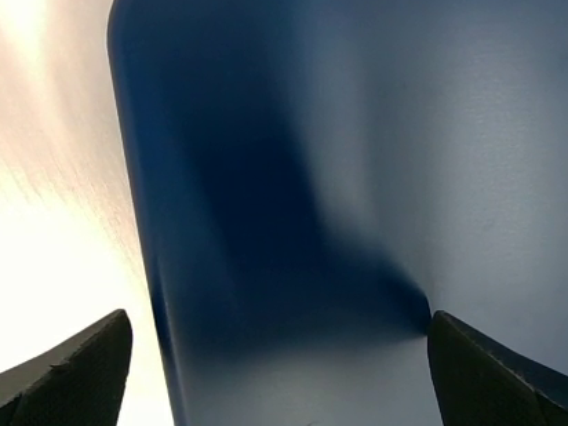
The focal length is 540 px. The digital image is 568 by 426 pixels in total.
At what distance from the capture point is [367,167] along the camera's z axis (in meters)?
0.133

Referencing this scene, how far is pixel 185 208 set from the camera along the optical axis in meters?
0.129

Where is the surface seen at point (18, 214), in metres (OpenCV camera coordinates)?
(-0.090, 0.001, 0.185)

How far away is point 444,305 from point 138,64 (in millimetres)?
98

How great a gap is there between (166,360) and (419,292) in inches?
2.75

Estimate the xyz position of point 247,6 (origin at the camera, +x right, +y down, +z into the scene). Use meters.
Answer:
(-0.008, -0.044, 0.119)

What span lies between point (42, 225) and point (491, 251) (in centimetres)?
14.6

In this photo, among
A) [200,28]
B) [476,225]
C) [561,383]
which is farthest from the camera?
[476,225]

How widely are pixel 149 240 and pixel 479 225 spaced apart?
84mm

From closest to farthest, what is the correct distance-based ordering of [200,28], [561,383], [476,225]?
[561,383] < [200,28] < [476,225]

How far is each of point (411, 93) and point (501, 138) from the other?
0.087 feet

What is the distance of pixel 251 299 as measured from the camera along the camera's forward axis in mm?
138

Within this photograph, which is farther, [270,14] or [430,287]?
[430,287]

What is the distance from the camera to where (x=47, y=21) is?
0.557 ft

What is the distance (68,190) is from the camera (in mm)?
186

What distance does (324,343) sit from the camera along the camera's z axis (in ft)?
0.471

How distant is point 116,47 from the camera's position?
0.118 m

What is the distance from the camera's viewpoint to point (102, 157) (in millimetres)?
184

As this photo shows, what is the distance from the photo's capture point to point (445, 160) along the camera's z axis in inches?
5.31

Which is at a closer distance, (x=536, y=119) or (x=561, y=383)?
(x=561, y=383)

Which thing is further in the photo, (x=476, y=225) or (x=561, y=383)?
(x=476, y=225)

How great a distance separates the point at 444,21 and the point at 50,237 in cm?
14.4

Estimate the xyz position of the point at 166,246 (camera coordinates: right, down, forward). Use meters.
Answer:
(-0.028, 0.008, 0.131)
